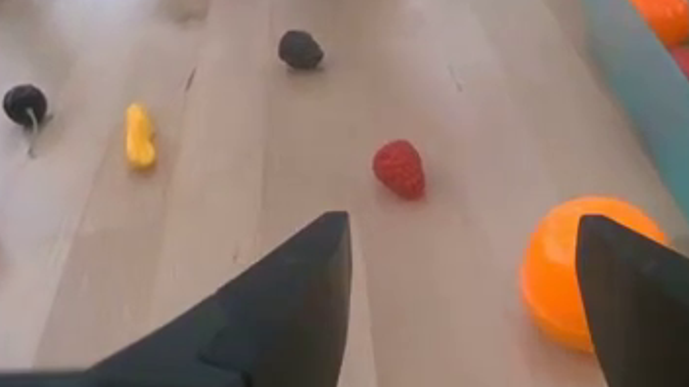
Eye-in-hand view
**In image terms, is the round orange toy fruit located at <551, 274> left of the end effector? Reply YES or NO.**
NO

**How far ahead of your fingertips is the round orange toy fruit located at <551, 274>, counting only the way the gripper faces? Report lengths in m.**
Around 0.099 meters forward.

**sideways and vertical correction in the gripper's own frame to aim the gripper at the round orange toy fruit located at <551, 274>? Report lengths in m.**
It's 0.039 meters right and 0.069 meters down.

